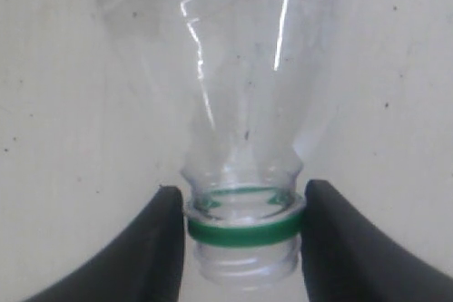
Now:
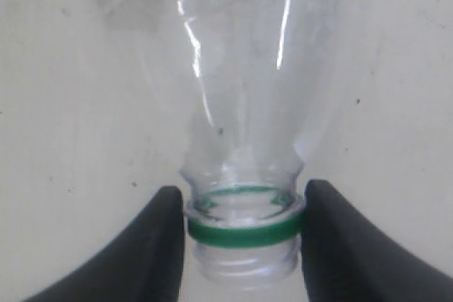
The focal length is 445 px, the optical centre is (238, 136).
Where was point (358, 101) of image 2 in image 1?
[386, 105]
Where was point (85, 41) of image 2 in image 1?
[114, 45]
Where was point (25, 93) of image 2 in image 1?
[55, 97]
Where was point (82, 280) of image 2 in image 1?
on the gripper
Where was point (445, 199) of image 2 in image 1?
out of view
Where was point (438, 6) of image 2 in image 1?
out of view
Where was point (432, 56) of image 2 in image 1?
out of view
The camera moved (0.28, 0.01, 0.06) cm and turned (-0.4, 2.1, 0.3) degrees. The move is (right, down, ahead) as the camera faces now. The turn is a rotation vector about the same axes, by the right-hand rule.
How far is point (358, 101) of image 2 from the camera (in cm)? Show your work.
In image 1: (386, 105)
Lens distortion: small
Without the rotation = (386, 105) rotated by (0.4, -2.1, -0.3) degrees = (368, 102)
Parallax in x = 368 − 358 = 10 px
Pixels from centre = 368 − 238 = 130 px
Depth = (focal length × move right − pixels from centre × move ahead) / parallax = (445 × 0.28 − 130 × 0.06) / 10 = (124.6 − 7.8) / 10 = 116.8 / 10 = 11.7 cm
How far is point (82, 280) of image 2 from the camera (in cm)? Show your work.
In image 1: it moves with the camera, so can't triangulate
Depth by eye ≈ 7.5 cm
